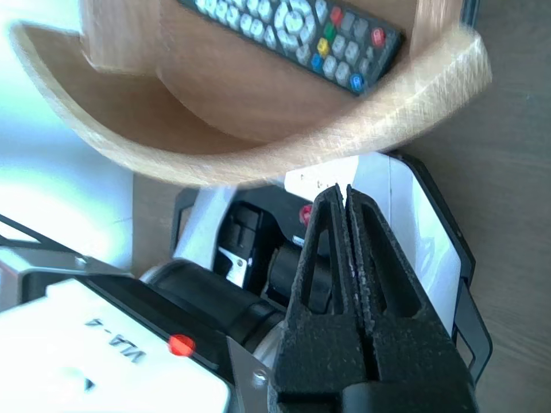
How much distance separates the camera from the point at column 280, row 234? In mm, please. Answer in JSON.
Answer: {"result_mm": 713}
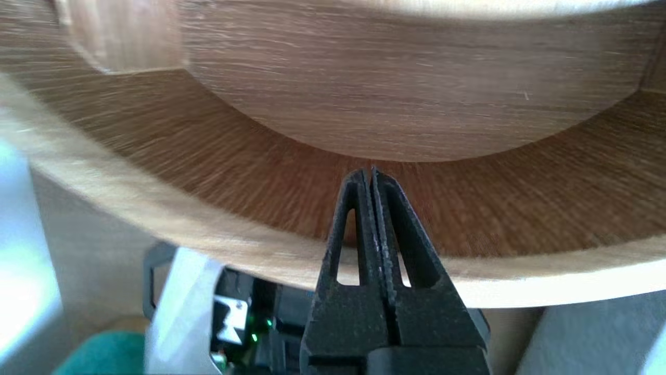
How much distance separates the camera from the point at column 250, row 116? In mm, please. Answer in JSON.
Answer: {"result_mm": 184}
